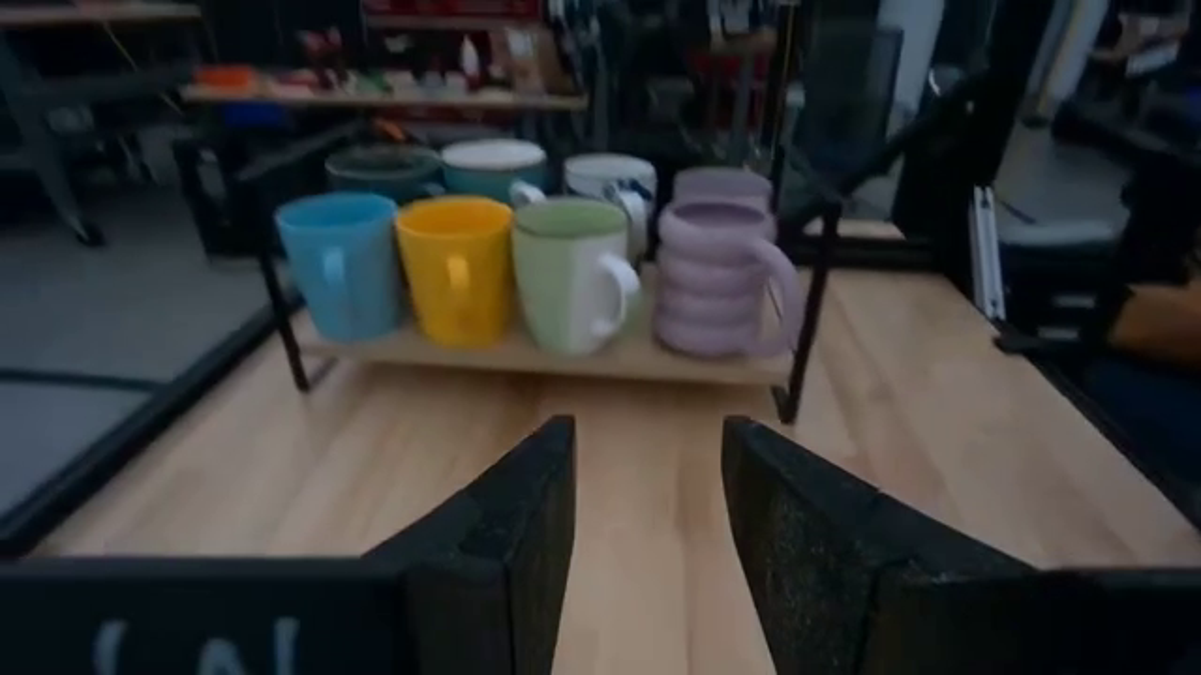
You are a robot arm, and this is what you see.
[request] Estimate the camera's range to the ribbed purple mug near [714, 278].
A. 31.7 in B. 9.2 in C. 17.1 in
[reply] C. 17.1 in
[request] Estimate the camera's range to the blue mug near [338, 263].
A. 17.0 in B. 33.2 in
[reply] A. 17.0 in
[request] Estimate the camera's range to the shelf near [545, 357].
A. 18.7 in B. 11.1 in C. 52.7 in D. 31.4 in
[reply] A. 18.7 in
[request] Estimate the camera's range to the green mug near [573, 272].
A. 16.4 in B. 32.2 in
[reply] A. 16.4 in
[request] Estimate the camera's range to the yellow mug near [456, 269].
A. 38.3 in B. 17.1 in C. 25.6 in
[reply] B. 17.1 in
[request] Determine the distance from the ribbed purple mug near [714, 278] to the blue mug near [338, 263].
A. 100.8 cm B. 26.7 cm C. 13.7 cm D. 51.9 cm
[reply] B. 26.7 cm
